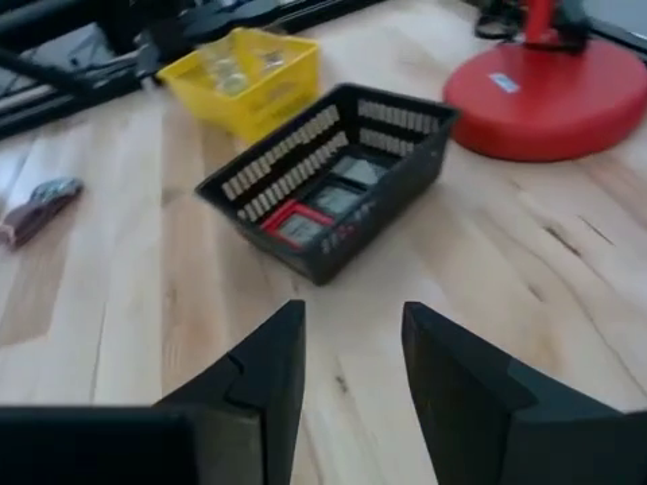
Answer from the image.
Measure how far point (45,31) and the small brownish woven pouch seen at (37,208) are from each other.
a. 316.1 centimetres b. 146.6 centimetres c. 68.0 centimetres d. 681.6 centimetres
c. 68.0 centimetres
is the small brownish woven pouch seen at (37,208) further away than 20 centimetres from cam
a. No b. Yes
b. Yes
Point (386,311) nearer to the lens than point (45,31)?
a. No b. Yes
b. Yes
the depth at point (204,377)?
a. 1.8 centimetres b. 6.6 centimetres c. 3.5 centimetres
b. 6.6 centimetres
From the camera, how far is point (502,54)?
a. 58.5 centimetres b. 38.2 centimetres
b. 38.2 centimetres
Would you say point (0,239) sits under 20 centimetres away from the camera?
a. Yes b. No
b. No
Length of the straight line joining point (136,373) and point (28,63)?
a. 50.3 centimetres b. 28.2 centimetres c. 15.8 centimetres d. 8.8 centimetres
a. 50.3 centimetres
